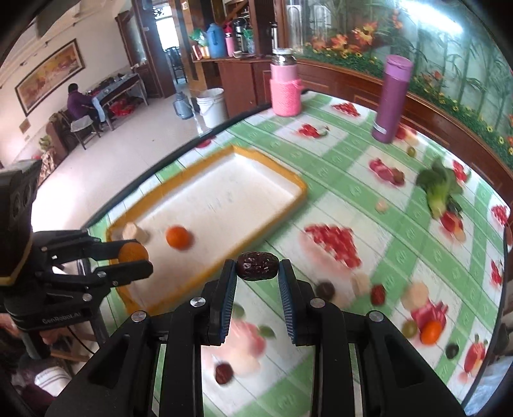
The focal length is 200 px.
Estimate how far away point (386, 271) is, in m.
0.222
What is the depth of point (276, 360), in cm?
18.1
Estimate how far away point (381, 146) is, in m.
0.379
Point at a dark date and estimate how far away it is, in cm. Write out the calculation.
Position in the image: (256, 265)
Opposite edges: (257, 251), (257, 280)
Span in pixels = 280 - 251 = 29 px
True span ≈ 1.8 cm
Distance from the camera = focal length * true span / span in pixels = 200 * 1.8 / 29 = 12.4 cm
